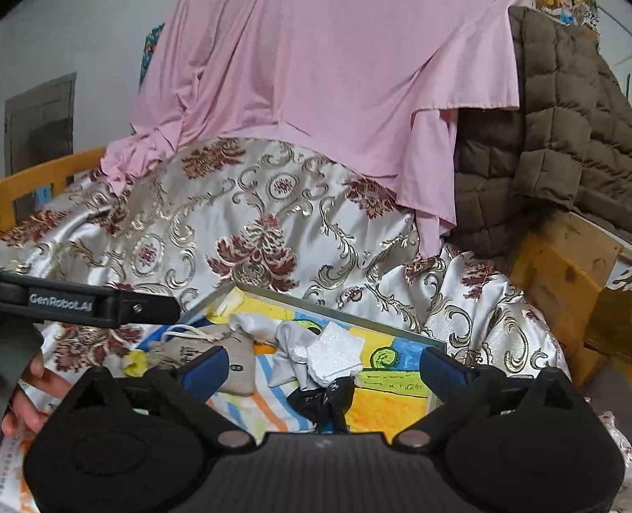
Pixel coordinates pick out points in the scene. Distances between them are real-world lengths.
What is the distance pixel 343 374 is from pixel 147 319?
212 millimetres

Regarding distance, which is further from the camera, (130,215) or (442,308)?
(130,215)

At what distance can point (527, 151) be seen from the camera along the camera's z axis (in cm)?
45.6

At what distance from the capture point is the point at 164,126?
0.875 meters

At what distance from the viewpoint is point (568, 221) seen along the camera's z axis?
42.2cm

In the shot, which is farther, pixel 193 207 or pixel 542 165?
pixel 193 207

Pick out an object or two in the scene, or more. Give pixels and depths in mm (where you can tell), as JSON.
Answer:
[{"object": "striped cloth", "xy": [259, 402], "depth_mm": 296}, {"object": "black cloth", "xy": [321, 402], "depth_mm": 274}, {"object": "grey-white sock", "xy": [292, 344], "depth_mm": 330}, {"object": "grey drawstring pouch", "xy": [205, 348]}]

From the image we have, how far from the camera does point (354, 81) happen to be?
84.2 cm

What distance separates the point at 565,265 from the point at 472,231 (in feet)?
0.776

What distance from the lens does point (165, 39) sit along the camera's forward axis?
0.841 m

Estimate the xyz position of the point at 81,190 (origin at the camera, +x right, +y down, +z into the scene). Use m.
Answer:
(-0.565, -0.169, 0.571)

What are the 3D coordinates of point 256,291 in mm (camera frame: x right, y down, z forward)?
(-97, 56, 496)

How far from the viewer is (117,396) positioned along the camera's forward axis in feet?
0.204

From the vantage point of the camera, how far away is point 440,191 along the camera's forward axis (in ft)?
2.000

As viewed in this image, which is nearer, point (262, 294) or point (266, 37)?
point (262, 294)

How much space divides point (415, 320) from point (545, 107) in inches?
18.89

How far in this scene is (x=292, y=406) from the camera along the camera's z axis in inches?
11.79

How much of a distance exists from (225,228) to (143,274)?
176 millimetres
